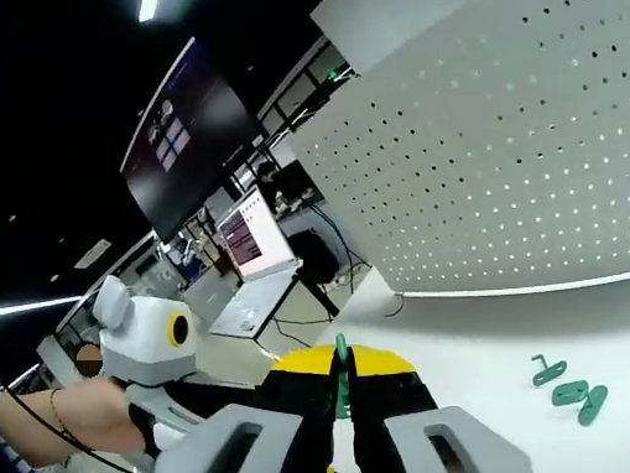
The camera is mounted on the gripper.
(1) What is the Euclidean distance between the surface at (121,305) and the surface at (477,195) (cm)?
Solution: 36.5 cm
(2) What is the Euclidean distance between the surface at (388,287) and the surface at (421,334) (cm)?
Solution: 18.7 cm
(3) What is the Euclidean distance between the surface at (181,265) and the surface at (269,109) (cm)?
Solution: 347.2 cm
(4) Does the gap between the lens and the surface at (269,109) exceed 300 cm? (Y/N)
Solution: Y
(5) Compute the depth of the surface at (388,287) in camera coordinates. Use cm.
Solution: 57.0 cm
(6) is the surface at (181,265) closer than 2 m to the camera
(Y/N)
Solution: N
